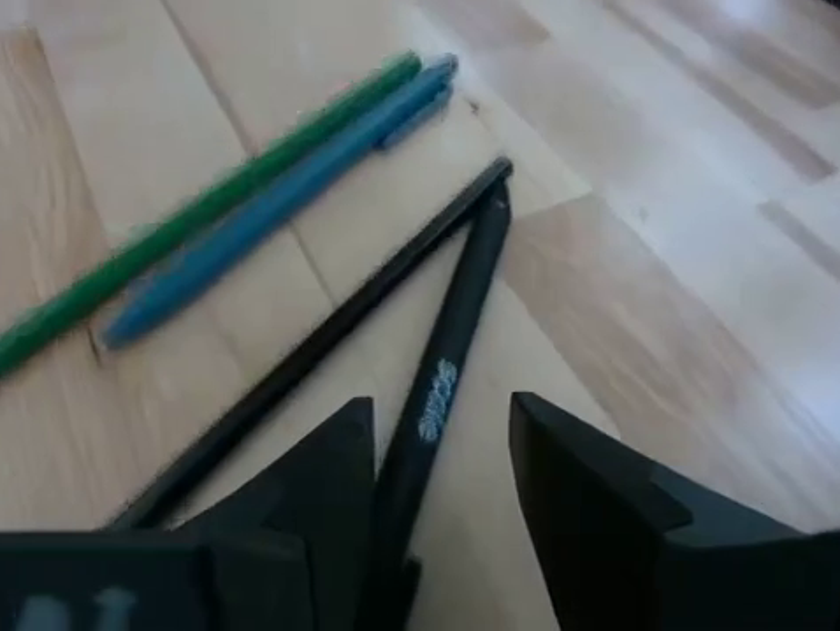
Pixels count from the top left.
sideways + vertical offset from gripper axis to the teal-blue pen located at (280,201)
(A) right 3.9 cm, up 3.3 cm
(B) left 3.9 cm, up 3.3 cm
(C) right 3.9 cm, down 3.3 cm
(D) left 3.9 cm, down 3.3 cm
B
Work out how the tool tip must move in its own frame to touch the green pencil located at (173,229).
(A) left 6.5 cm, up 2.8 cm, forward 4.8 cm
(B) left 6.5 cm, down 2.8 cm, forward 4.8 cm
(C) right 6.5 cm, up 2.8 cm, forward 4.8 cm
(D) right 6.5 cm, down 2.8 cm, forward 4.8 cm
A
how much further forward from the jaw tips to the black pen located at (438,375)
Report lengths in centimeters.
1.6 cm.
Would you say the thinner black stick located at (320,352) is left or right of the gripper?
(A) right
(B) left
B
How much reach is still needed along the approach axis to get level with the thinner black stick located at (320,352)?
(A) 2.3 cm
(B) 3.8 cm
A
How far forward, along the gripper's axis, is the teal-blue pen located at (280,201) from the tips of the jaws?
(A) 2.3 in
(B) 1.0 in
A
